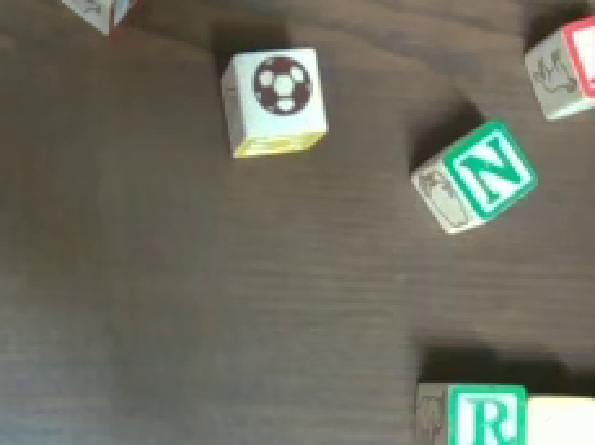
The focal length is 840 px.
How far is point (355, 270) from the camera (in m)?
0.33
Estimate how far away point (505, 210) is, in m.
0.34
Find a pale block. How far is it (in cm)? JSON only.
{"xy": [270, 81], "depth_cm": 29.4}
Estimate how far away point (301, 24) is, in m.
0.33
